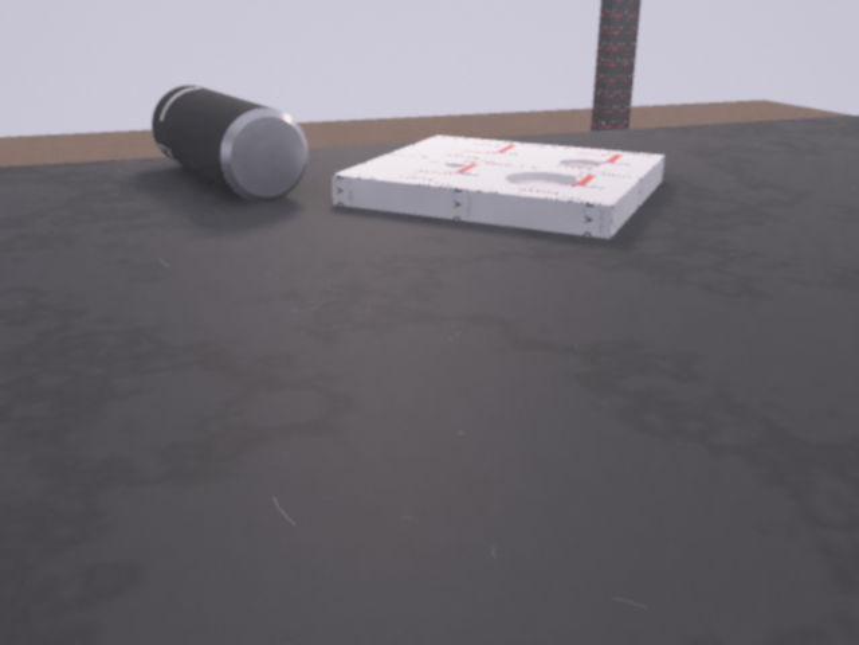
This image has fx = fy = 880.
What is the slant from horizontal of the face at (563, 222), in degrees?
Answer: 90
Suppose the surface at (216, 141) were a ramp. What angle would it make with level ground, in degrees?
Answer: 72
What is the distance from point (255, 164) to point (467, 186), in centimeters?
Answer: 12.0
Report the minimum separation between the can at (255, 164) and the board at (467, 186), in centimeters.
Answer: 2.1
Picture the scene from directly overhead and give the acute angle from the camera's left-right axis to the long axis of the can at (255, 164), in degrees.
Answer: 57
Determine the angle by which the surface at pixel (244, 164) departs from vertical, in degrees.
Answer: 0
